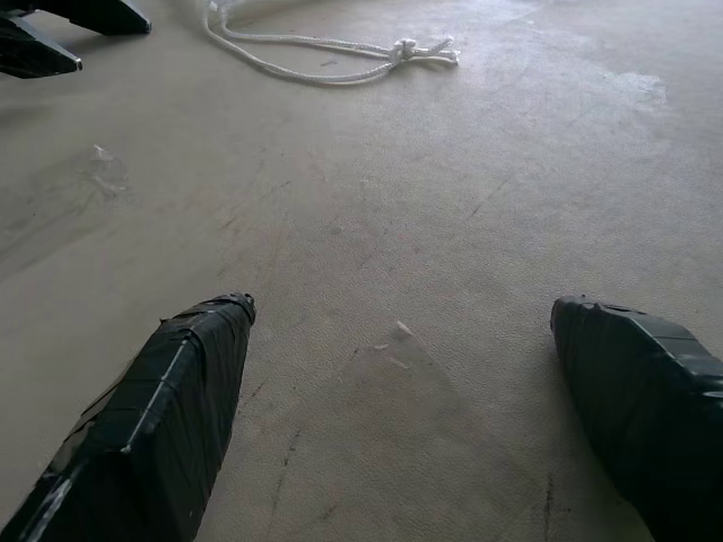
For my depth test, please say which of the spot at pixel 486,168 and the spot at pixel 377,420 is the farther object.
the spot at pixel 486,168
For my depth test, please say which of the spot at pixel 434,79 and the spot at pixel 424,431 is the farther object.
the spot at pixel 434,79
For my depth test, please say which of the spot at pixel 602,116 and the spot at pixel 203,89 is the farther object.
the spot at pixel 203,89
